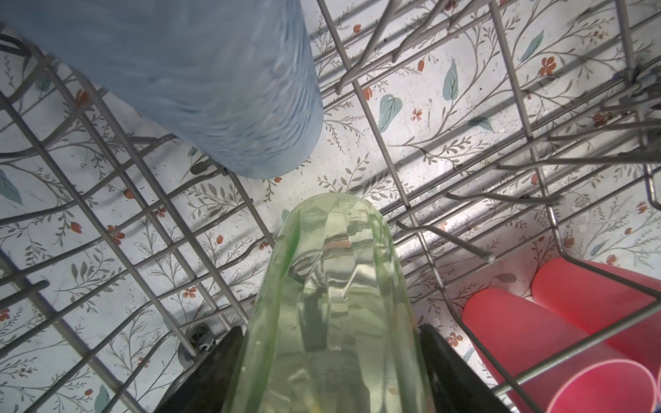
In camera coordinates, pixel (275, 85) has a depth of 8cm.
The estimated depth of pixel (96, 268) from the camera is 21cm.
Relative to the camera, pixel (423, 106) sits at a depth of 21cm.
